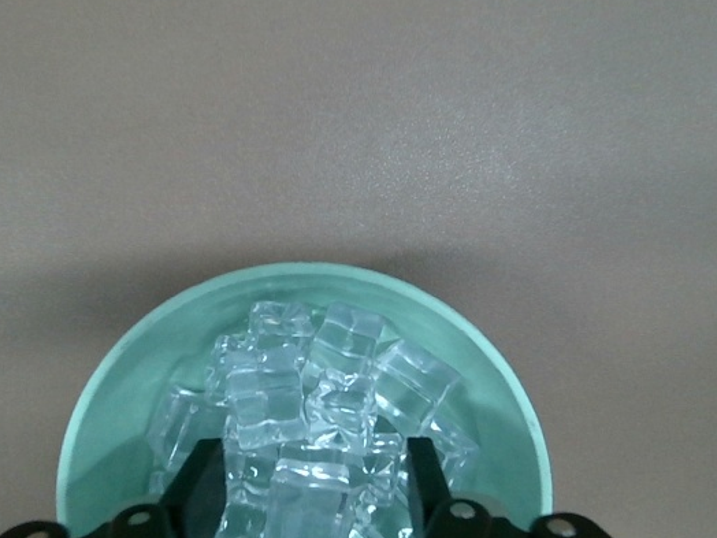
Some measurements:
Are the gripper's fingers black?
Yes, they're black.

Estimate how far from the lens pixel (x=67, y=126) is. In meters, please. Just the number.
0.185

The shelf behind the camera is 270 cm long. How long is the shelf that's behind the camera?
270 cm

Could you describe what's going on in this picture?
A pale green bowl holding a pile of clear, ice-like cubes sits on a plain greyish-brown surface. Two black gripper fingers reach in from the bottom edge, in front of the cubes. The rest of the surface in view is empty.

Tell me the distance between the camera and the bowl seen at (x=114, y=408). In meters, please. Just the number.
0.151

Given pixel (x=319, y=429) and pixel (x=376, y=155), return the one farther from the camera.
pixel (x=376, y=155)

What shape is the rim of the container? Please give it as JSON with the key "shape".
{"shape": "round"}

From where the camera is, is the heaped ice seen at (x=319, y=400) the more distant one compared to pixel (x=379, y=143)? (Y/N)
N

